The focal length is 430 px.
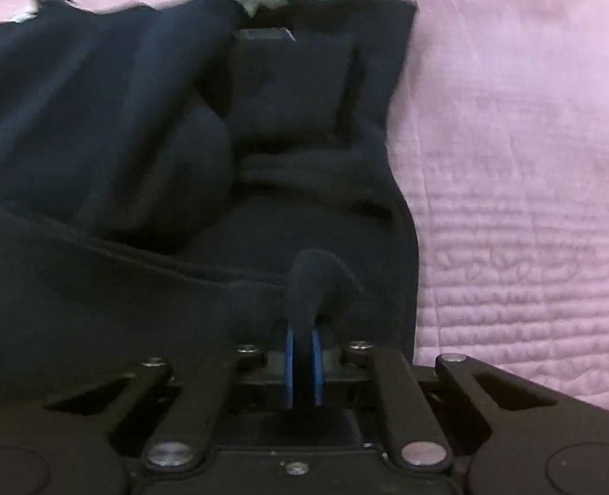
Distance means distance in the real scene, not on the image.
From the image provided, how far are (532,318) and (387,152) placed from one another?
5.31 inches

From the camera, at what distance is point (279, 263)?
0.232m

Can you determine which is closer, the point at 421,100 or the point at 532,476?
the point at 532,476

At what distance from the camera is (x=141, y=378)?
0.268ft

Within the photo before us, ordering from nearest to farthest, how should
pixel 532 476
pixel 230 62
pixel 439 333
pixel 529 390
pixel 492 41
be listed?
pixel 532 476 → pixel 529 390 → pixel 439 333 → pixel 230 62 → pixel 492 41

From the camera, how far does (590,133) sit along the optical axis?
11.69 inches

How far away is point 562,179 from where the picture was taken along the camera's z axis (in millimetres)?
274

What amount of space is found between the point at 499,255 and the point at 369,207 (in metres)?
0.086

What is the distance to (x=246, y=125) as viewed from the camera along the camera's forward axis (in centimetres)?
26.1

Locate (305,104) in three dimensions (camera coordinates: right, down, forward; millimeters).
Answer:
(1, -92, 267)

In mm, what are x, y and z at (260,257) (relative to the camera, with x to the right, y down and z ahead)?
(-24, 6, 234)

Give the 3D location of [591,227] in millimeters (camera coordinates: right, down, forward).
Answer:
(199, -11, 252)

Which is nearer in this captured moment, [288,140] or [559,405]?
[559,405]

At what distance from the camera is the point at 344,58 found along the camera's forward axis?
283mm

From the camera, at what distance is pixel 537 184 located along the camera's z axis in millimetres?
272

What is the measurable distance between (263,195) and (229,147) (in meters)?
0.036

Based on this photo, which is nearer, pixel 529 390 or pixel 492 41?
pixel 529 390

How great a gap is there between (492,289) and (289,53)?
0.678 ft

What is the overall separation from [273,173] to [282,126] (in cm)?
3.2

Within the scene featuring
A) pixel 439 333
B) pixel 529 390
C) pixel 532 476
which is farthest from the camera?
pixel 439 333

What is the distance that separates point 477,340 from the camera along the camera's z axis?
21.9cm

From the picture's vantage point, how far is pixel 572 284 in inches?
9.13

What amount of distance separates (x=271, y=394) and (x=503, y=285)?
18.7 cm
